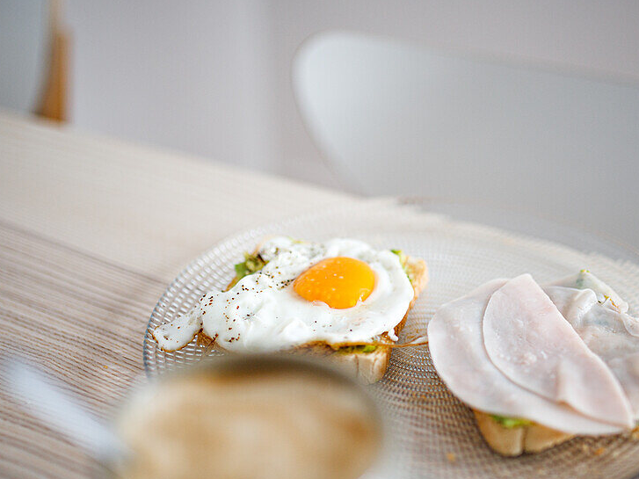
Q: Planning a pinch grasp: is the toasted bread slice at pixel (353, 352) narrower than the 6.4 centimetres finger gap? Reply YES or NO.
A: NO
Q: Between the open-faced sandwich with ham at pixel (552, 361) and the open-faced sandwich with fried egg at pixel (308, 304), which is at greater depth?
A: The open-faced sandwich with fried egg
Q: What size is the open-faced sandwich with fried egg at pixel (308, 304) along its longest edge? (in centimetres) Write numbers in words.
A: Fourteen centimetres
